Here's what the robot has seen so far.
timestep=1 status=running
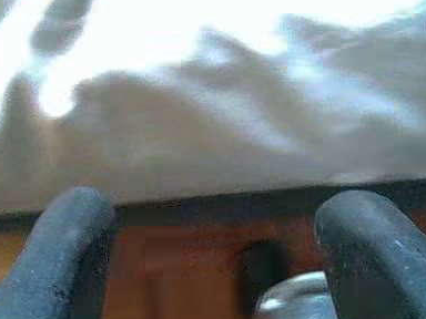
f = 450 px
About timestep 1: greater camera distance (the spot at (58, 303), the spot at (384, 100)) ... spot at (384, 100)
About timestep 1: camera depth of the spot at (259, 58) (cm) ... 23
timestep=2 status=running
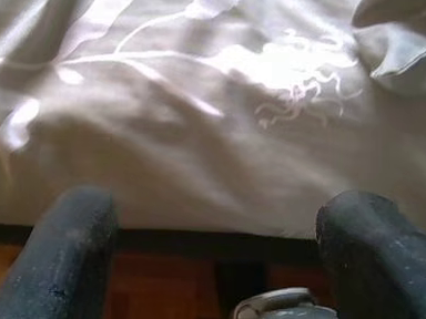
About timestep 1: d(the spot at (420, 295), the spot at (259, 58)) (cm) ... 18
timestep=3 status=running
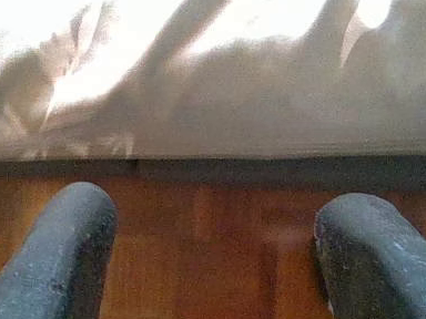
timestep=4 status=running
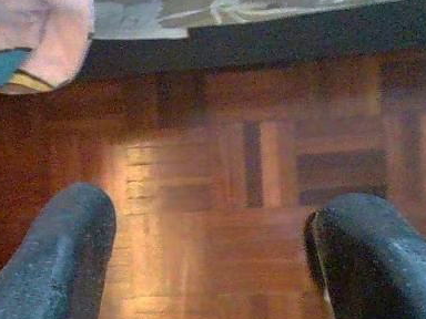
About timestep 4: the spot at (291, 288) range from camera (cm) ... 68
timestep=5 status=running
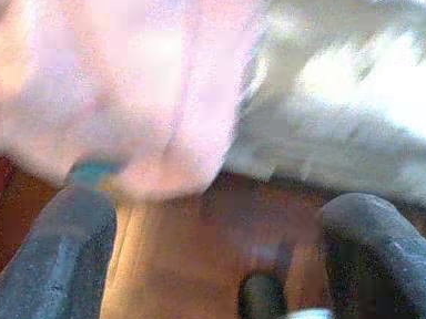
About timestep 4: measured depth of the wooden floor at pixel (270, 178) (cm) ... 69
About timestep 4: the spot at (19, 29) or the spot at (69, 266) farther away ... spot at (19, 29)
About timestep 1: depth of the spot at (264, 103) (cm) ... 24
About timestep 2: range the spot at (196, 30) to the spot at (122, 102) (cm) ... 6
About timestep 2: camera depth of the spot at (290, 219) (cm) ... 27
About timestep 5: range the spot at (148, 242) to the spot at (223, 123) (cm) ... 43
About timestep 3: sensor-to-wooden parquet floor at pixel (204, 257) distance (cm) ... 73
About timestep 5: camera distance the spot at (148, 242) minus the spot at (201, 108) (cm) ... 41
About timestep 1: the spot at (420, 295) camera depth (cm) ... 7
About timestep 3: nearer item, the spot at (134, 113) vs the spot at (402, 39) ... spot at (402, 39)
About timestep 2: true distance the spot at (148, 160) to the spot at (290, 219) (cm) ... 9
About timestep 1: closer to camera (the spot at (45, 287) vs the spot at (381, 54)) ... spot at (45, 287)
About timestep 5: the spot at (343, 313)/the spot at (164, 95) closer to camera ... spot at (343, 313)
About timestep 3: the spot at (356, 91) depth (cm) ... 28
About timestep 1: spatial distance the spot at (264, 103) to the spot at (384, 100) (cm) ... 6
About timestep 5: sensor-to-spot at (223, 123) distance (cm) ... 29
